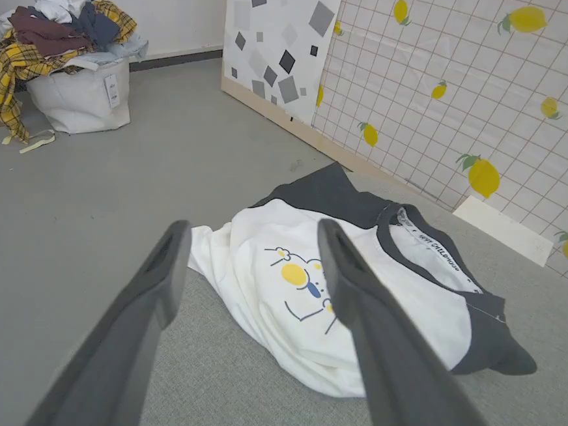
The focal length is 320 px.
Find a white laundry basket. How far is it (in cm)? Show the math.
Position in the image: (82, 98)
Edges: (40, 110), (128, 91)
Apparent size = √((128 - 40)² + (110 - 91)²) = 90 px
Physical size ≈ 29.6 cm
Distance from the camera = focal length · physical size / apparent size = 320 · 29.6 / 90 = 105.2 cm
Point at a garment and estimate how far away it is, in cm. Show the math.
Position in the image: (56, 39)
Edges: (10, 21), (76, 50)
Apparent size = √((76 - 10)² + (50 - 21)²) = 72 px
Physical size ≈ 19.5 cm
Distance from the camera = focal length · physical size / apparent size = 320 · 19.5 / 72 = 86.7 cm
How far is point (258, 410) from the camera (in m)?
0.246
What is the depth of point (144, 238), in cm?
83.0
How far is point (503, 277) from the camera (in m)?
0.359
